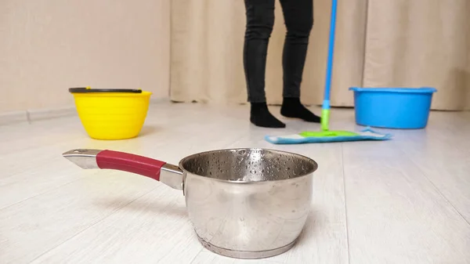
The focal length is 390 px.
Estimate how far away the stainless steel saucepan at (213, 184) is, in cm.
44.7
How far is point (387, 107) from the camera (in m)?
1.60
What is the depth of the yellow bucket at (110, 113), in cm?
115.2
